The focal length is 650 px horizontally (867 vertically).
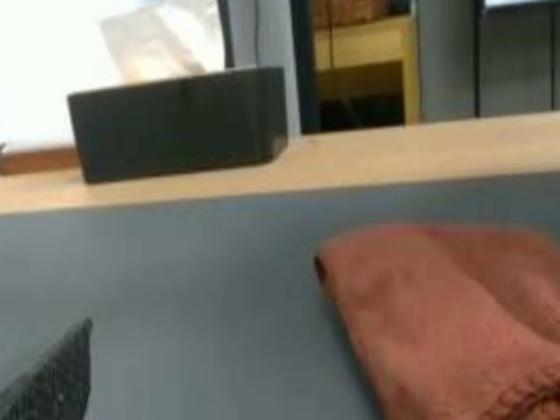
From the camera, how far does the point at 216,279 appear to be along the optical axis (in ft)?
1.364

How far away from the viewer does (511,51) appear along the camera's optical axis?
2315 mm

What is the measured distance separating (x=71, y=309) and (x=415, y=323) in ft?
0.842

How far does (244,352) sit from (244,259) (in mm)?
137

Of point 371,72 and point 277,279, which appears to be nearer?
point 277,279

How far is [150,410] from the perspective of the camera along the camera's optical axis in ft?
0.915

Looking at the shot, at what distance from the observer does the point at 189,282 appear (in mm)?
419

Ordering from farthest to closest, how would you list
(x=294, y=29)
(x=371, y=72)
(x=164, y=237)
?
1. (x=371, y=72)
2. (x=294, y=29)
3. (x=164, y=237)

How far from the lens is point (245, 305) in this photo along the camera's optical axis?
1.213ft

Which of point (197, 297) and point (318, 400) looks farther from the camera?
point (197, 297)

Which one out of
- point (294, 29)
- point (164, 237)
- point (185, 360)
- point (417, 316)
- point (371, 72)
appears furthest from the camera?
point (371, 72)

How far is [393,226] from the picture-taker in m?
0.330

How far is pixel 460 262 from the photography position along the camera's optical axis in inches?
11.06

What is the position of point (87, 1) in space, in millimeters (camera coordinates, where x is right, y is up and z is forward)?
(-260, 209, 927)

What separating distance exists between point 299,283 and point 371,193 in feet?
0.599

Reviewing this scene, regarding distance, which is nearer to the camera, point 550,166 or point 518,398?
point 518,398

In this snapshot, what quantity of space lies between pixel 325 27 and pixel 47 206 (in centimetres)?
146.5

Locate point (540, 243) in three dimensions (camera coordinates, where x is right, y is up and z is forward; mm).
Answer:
(131, -13, 323)

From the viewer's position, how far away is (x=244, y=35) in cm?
112.6

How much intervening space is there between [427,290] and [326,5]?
1864 millimetres

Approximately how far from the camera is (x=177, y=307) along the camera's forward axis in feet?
1.256

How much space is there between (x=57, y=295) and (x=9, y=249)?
154 millimetres

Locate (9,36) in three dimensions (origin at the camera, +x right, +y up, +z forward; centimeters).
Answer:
(-38.3, 18.2, 97.1)
